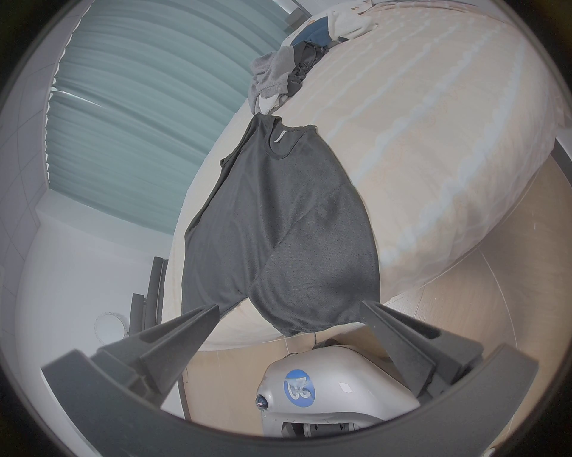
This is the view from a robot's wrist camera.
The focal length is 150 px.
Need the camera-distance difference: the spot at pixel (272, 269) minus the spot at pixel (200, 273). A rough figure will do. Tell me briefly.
My estimate is -18 cm.

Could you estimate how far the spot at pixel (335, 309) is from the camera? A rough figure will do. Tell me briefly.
Looks like 14 cm.

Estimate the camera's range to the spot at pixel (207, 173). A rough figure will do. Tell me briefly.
The spot at pixel (207, 173) sits about 80 cm away.

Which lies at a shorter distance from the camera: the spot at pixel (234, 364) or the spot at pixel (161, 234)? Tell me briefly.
The spot at pixel (234, 364), by the look of it.

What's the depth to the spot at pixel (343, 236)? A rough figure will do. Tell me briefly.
Somewhere near 14 cm.

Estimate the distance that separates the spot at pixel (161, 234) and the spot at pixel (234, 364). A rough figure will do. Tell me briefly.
About 239 cm, straight-line.

